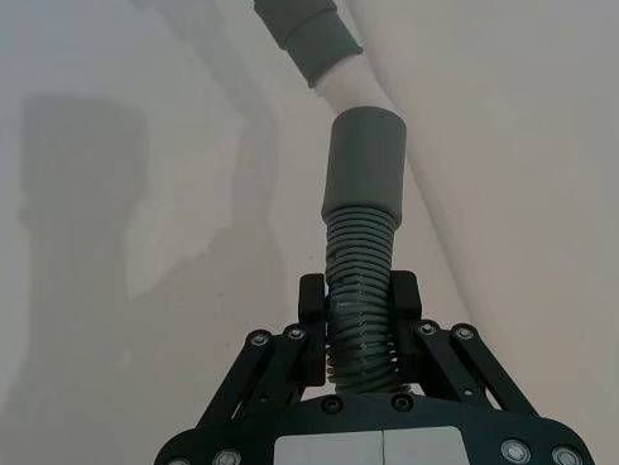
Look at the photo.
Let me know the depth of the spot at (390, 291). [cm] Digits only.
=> 15.9
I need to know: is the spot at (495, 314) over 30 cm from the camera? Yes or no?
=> yes
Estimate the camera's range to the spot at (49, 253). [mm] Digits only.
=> 226
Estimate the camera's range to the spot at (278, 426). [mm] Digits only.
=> 110
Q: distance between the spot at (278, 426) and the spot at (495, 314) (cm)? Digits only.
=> 32.5
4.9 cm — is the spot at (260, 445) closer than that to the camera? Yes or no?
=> no
